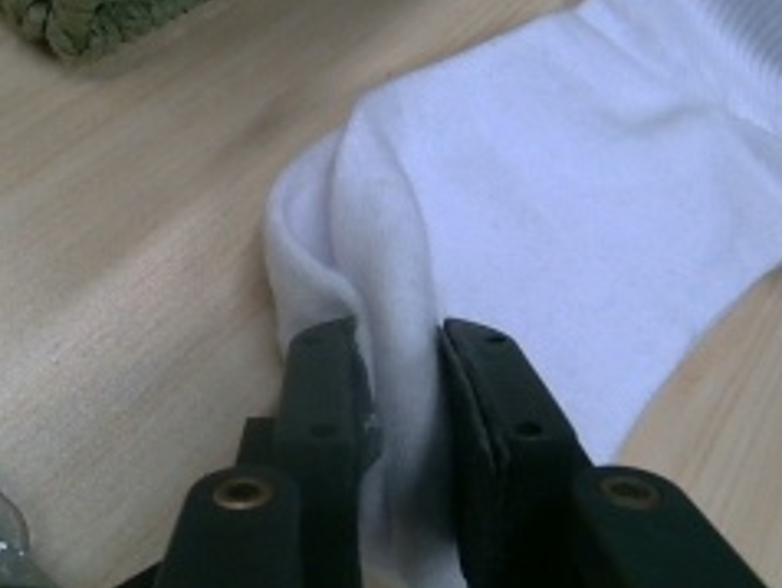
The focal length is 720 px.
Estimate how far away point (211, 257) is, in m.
0.119
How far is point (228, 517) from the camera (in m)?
0.065
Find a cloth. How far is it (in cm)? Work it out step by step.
Pixel: (563, 188)
Endpoints: (435, 67), (702, 334)
Span in pixels = sqrt((702 - 435)^2 + (334 - 67)^2) = 378 px
Physical span ≈ 8.5 cm
Depth = focal length * physical span / span in pixels = 720 * 8.5 / 378 = 16.2 cm
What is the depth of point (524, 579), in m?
0.074
